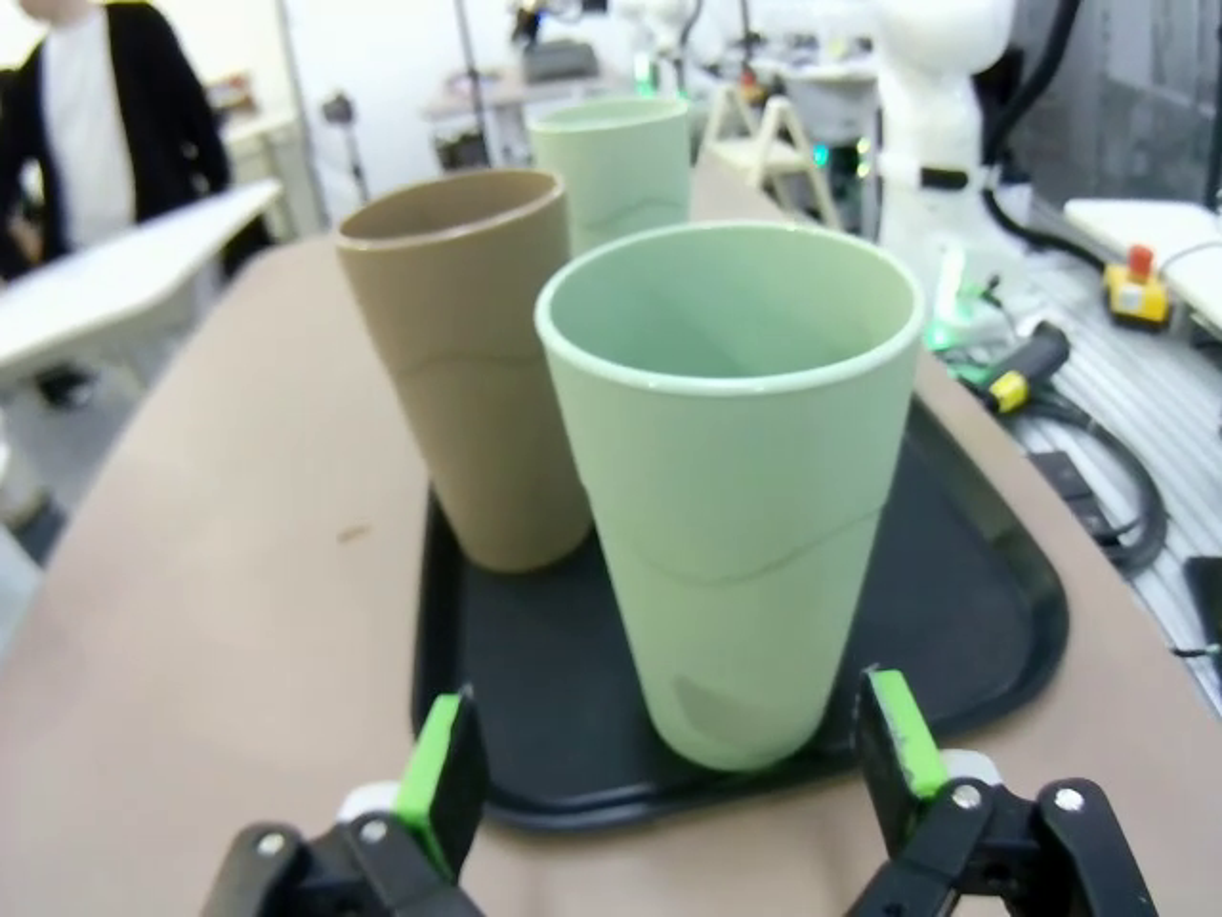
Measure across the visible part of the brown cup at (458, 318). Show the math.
True size ≈ 16.7 cm
Endpoints: (447, 179), (479, 564)
Size in the image = sqrt((479 - 447)^2 + (564 - 179)^2) = 386 px
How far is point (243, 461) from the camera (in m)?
0.408
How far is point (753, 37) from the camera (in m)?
2.179
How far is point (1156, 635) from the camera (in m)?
0.228
